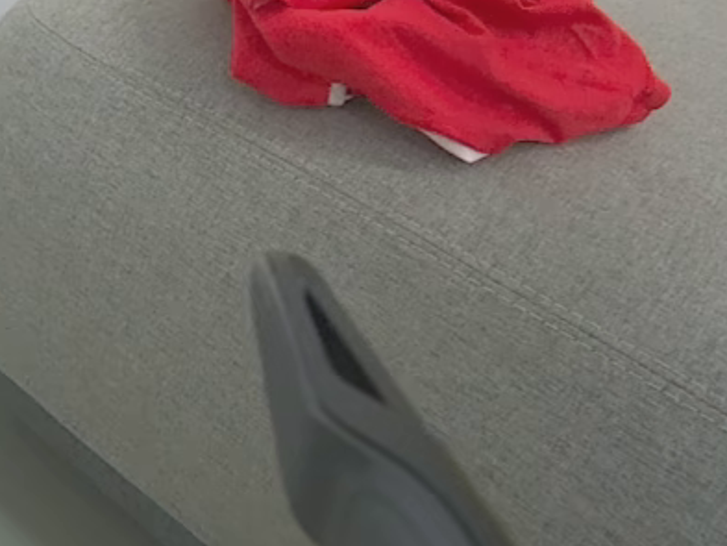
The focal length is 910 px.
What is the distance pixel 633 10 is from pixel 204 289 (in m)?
0.327

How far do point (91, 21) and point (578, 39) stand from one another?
23.5 cm

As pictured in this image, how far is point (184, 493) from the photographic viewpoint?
47.4cm

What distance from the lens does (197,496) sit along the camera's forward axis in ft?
1.545

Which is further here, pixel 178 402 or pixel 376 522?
pixel 178 402

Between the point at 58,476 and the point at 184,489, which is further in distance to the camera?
the point at 58,476

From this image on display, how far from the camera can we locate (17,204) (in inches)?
18.38

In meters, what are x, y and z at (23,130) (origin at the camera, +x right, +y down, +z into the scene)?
(-0.177, -0.077, 0.456)

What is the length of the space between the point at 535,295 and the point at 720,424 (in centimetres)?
7.7

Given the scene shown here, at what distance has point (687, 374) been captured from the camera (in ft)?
1.260

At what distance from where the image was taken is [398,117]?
0.405 m

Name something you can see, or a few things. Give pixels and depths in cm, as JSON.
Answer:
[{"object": "seat", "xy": [639, 345], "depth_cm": 38.8}]

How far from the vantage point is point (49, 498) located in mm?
590

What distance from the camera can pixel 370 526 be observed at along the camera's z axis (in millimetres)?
98

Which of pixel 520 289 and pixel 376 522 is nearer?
pixel 376 522

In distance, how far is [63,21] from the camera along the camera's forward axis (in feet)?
1.518

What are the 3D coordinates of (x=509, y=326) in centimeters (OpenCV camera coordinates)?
(5.6, 2.2, 39.2)

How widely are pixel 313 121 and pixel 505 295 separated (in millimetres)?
115
